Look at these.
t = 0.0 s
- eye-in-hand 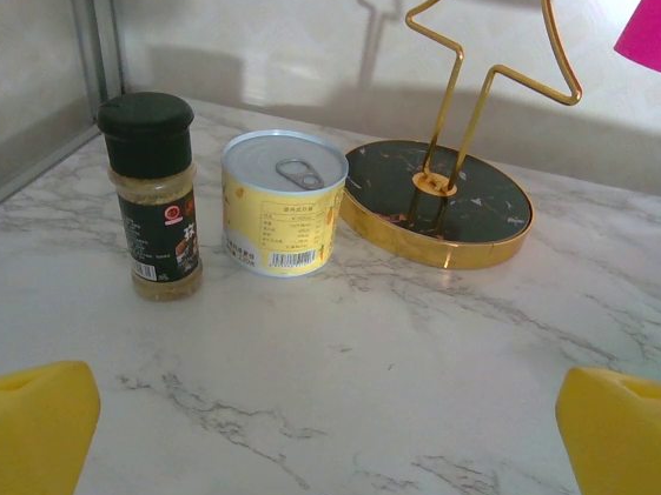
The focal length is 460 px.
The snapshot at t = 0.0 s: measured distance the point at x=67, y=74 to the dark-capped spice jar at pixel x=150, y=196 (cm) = 31.3
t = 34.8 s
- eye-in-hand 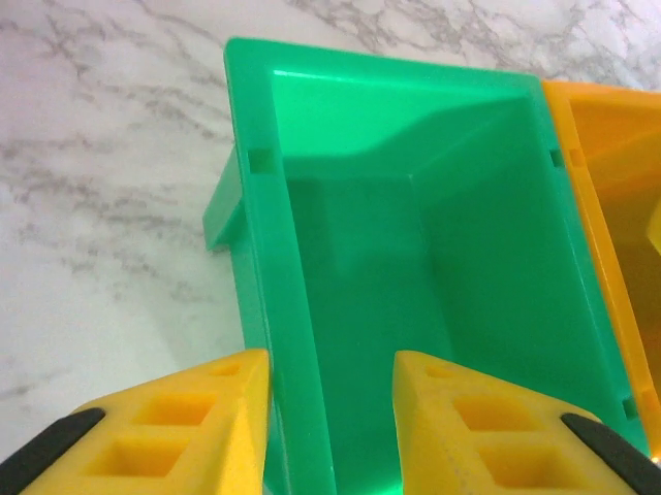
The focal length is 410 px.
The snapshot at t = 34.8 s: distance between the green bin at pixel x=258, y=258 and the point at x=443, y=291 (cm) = 13.0
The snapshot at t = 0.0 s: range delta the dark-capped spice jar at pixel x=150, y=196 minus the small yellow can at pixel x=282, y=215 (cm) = -4.4
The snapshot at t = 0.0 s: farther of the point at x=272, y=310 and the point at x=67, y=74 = point at x=67, y=74
